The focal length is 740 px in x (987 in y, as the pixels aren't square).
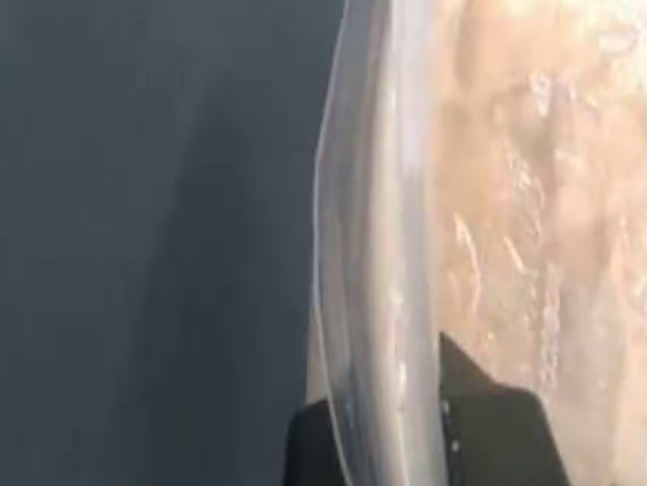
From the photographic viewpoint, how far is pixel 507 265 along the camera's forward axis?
0.183 metres

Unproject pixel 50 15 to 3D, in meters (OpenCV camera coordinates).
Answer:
(-0.062, -0.038, 0.171)

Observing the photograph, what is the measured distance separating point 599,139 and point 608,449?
0.060 metres

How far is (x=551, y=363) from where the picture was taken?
180 mm

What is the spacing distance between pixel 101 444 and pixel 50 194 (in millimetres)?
41

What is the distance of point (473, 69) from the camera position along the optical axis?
0.616ft

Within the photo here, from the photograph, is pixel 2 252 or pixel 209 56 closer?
pixel 2 252

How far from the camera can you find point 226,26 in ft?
0.748

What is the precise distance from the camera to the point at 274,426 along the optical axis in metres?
0.186

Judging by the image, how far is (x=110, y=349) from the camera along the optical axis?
0.154 m

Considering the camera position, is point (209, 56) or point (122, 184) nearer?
point (122, 184)

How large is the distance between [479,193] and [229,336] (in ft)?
0.224

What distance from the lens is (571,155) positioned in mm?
190

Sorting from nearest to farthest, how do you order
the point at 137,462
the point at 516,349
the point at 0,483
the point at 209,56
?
the point at 0,483 < the point at 137,462 < the point at 516,349 < the point at 209,56

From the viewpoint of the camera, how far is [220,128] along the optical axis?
0.686ft

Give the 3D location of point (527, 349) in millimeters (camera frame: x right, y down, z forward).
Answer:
(50, 20, 180)

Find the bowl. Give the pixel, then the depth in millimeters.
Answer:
(598, 152), 191 millimeters

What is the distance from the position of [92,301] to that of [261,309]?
0.053m
